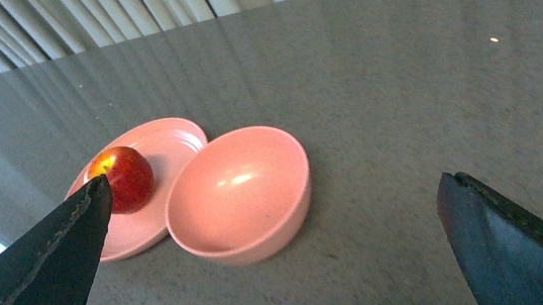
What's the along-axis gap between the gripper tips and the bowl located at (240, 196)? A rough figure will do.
9 in

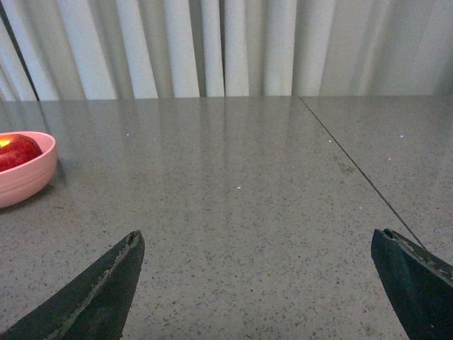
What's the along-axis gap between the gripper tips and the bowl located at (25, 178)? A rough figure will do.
7 in

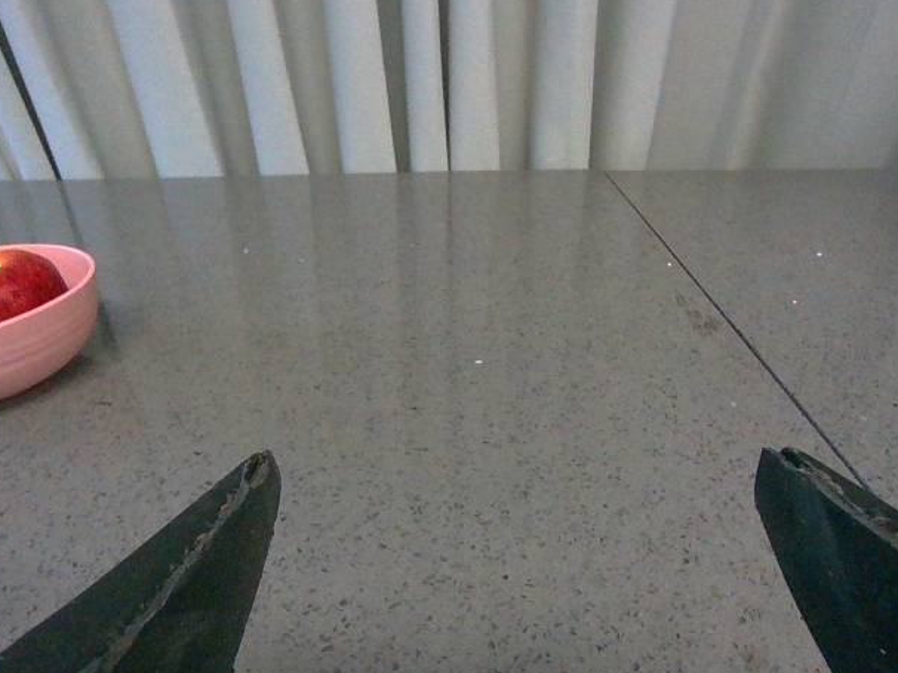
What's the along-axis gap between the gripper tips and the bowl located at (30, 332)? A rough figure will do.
7 in

